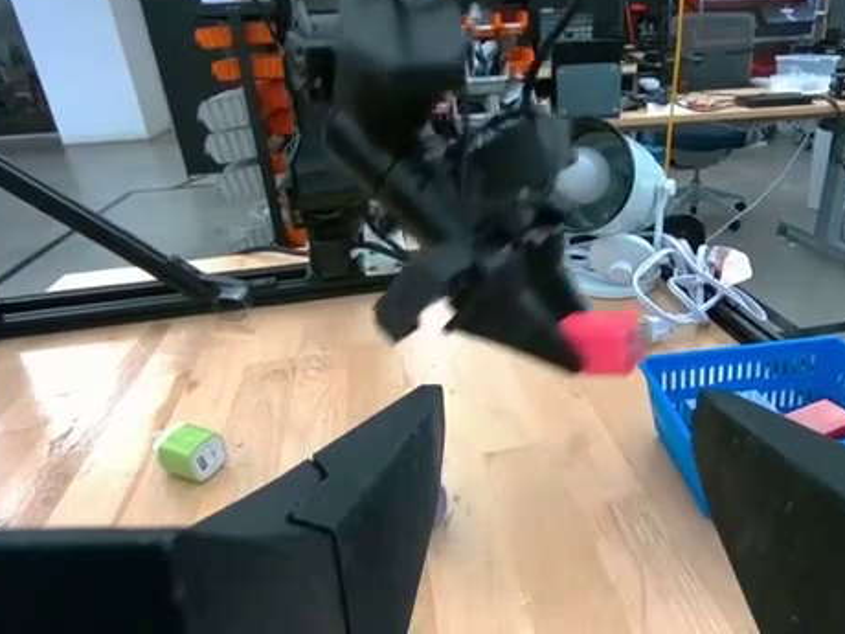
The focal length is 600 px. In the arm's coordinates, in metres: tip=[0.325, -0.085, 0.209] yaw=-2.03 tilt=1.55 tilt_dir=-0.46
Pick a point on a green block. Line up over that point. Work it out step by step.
Green block: at (190, 452)
Going straight down, the gripper lands: below the image
Error right in the image ≈ -0.231 m
Error up in the image ≈ 0.234 m
Image right, in the arm's axes = (cos(yaw), sin(yaw)) = (cos(-2.03), sin(-2.03)) = (-0.443, -0.896)
Image up, in the arm's axes = (-sin(yaw), cos(yaw)) = (0.896, -0.443)
Move = error right · image right + error up · image up = -0.231 · (-0.443, -0.896) + 0.234 · (0.896, -0.443) = (0.312, 0.103) m
Target = tip + move = (0.325, -0.085) + (0.312, 0.103) = (0.637, 0.018) m
Distance to move = √(0.312² + 0.103²) = 0.329 m
Lined up to begin with (within 0.02 m)? 0.329 ≥ 0.02, so no
